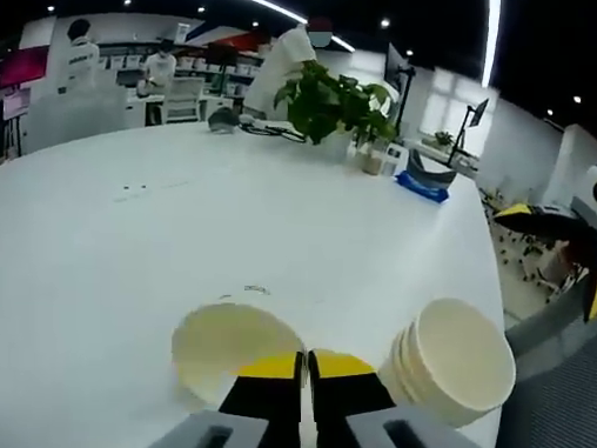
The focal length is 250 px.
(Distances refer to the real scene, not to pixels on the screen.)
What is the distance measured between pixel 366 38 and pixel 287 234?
5.933 metres

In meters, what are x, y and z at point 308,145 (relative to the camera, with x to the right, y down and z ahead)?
(0.038, -0.308, 0.937)

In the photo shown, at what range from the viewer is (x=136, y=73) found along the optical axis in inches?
132.10

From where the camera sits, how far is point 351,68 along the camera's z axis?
5.030 metres

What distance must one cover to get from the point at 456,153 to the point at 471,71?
9.563 ft

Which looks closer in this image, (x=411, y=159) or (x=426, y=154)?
(x=411, y=159)

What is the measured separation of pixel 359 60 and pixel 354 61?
4.83 inches

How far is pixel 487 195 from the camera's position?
3532mm

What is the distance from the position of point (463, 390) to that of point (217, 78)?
183.85 inches

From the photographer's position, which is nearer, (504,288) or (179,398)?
(179,398)

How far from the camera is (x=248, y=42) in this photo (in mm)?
4868

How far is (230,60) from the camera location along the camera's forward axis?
337.2cm

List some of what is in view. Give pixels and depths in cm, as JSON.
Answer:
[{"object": "white table", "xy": [155, 234], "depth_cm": 28.3}, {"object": "leafy potted plant", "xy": [333, 102], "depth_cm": 61.7}, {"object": "single paper cup", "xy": [228, 349], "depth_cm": 11.9}]

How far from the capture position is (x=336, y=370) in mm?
81

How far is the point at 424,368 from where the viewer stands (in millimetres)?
80

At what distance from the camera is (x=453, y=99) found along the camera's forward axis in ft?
13.258

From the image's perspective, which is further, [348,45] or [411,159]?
[348,45]

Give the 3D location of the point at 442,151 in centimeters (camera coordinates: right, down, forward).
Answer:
(234.4, -121.5, 345.3)
